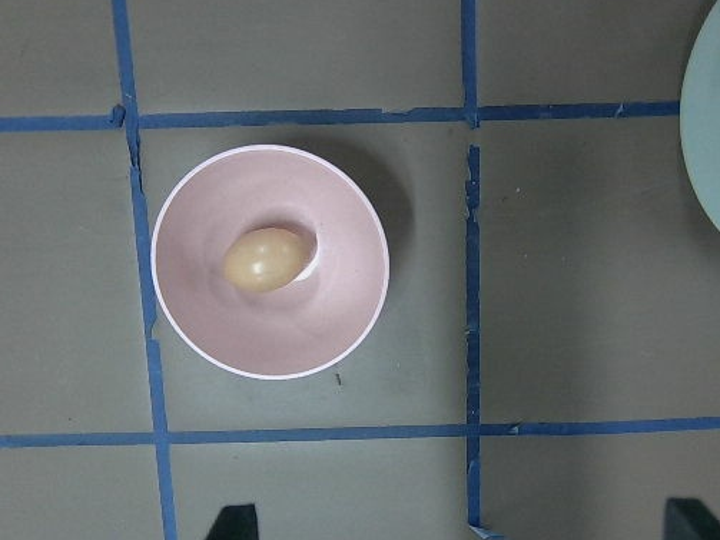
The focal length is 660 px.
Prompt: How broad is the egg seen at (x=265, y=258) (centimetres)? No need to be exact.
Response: That'd be about 6 centimetres.

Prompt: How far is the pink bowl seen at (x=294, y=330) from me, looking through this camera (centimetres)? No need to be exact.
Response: The pink bowl seen at (x=294, y=330) sits about 47 centimetres away.

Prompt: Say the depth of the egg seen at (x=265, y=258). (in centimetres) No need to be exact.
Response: 45 centimetres from the camera.

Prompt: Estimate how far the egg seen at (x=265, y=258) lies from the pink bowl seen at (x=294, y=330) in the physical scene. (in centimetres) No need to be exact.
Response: Approximately 6 centimetres.

